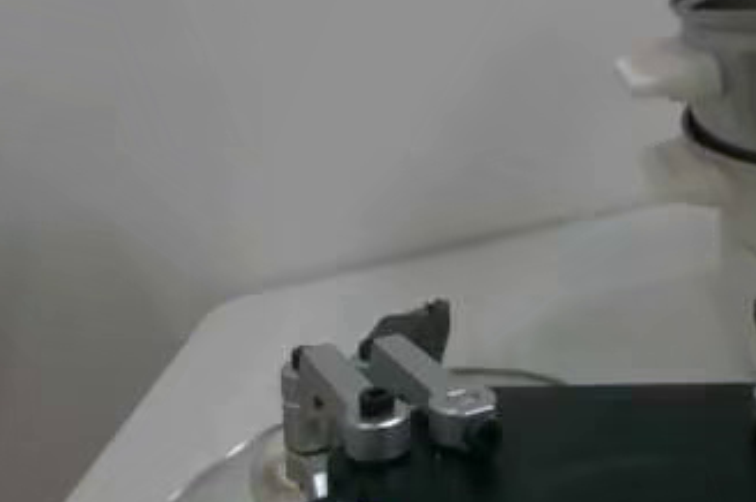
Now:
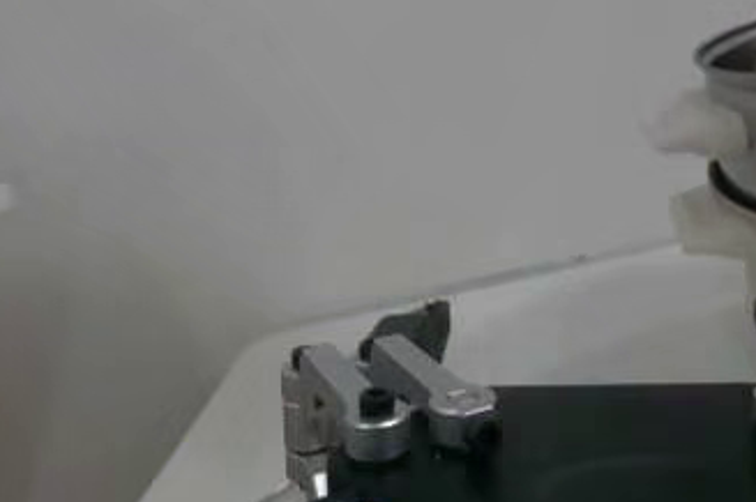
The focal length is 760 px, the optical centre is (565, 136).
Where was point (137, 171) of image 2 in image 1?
[94, 129]
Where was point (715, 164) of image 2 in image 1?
[689, 112]
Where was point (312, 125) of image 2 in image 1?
[277, 82]
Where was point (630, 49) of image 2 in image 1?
[605, 7]
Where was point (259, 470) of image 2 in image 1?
[219, 425]
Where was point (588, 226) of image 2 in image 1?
[561, 188]
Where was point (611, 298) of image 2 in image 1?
[584, 258]
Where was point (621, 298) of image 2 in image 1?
[593, 258]
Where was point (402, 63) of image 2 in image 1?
[370, 19]
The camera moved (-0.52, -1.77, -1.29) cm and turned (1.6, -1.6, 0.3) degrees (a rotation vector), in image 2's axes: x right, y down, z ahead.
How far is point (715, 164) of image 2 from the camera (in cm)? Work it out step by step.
Same point in image 1: (689, 112)
Lens distortion: small
Without the rotation = (689, 112) rotated by (-1.6, 1.6, -0.3) degrees = (711, 132)
Shift in y = 132 - 164 = -32 px
Pixels from centre = 132 - 136 = -4 px
Depth = (focal length * move down - pixels from centre * move ahead) / shift = (760 * (-1.77) - (-4) * (-1.29)) / (-32) = (-1345.2 - 5.16) / (-32) = -1350.36 / (-32) = 42.2 cm
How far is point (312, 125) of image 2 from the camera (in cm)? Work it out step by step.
Same point in image 1: (277, 82)
Lens distortion: small
Without the rotation = (277, 82) rotated by (-1.6, 1.6, -0.3) degrees = (301, 105)
Shift in y = 105 - 125 = -20 px
Pixels from centre = 105 - 136 = -31 px
Depth = (focal length * move down - pixels from centre * move ahead) / shift = (760 * (-1.77) - (-31) * (-1.29)) / (-20) = (-1345.2 - 39.99) / (-20) = -1385.19 / (-20) = 69.3 cm
